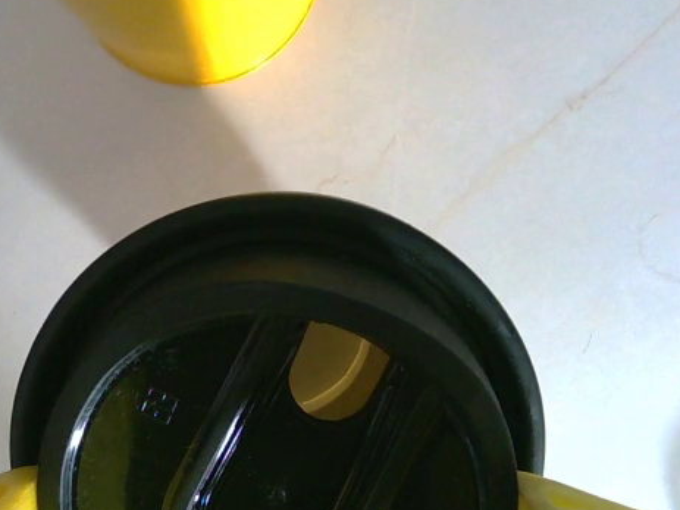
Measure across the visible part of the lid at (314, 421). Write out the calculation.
Physical span ≈ 8.8 cm
Edge pixels: (13, 421), (541, 421)
Span in pixels = 541 - 13 = 528 px
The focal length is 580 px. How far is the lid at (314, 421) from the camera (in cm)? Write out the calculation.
Distance from the camera = focal length * physical span / span in pixels = 580 * 8.8 / 528 = 9.7 cm
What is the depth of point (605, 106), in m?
0.203
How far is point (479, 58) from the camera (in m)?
0.204
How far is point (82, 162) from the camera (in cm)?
21.6
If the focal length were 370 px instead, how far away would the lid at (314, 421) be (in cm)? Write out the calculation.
Distance from the camera = focal length * physical span / span in pixels = 370 * 8.8 / 528 = 6.2 cm
